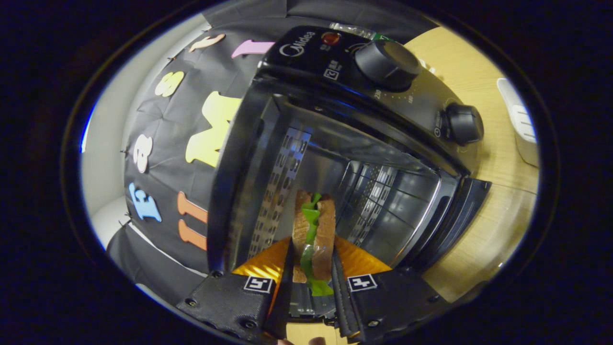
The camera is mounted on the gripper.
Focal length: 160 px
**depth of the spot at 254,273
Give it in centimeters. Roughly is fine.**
The spot at 254,273 sits about 7 cm away.

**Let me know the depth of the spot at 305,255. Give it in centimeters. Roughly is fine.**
Maybe 10 cm.

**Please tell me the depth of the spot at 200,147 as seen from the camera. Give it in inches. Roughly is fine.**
Roughly 20 in from the viewpoint.

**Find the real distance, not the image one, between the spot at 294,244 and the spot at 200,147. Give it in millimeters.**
They're about 609 mm apart.

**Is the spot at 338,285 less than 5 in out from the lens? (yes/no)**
Yes.

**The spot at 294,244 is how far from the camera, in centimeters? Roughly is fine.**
11 cm or so.

